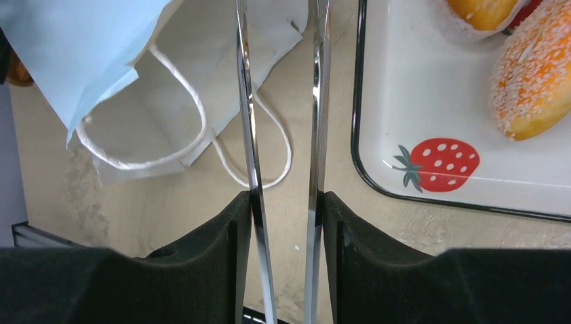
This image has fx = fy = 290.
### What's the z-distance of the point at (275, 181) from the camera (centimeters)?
31.6

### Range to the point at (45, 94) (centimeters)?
29.2

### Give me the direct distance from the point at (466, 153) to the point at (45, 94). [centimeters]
39.3

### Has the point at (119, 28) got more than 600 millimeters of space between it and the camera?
no

